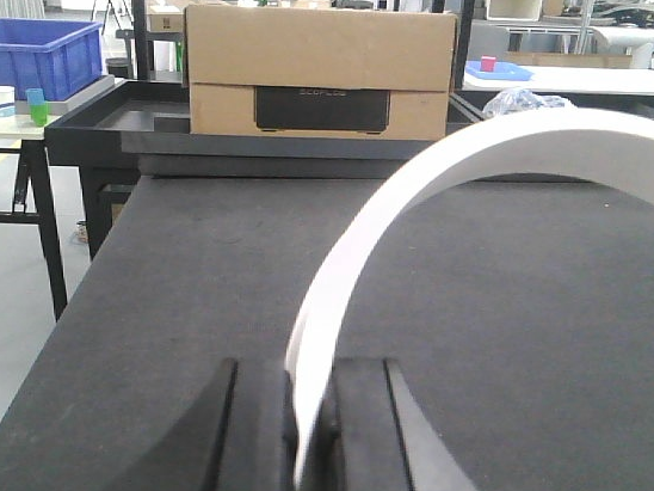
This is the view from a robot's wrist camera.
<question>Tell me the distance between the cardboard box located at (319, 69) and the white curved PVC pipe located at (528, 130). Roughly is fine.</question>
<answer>90cm</answer>
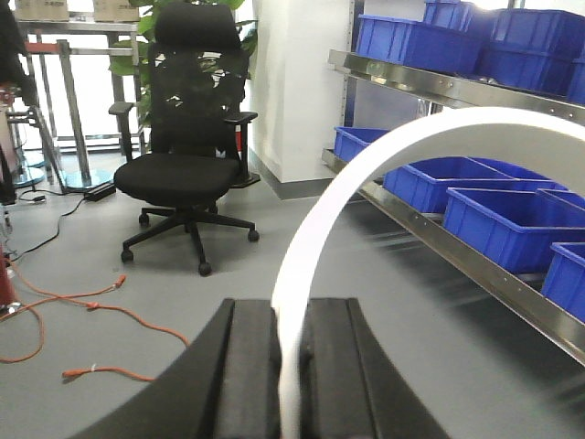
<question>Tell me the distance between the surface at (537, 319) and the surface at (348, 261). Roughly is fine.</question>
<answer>101cm</answer>
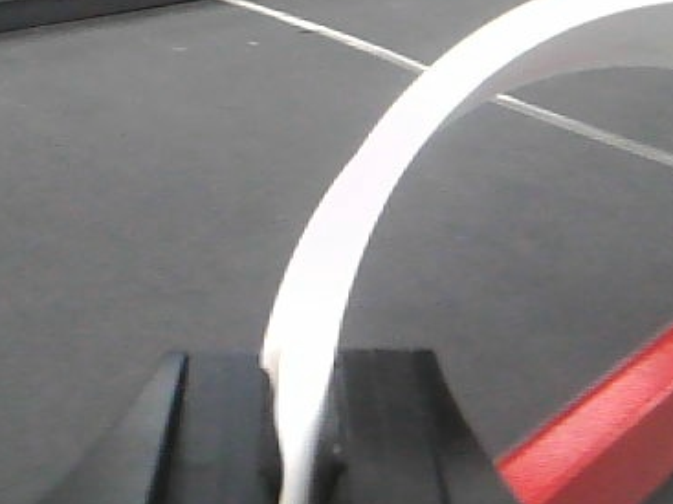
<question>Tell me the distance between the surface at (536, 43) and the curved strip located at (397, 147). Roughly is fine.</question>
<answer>3cm</answer>
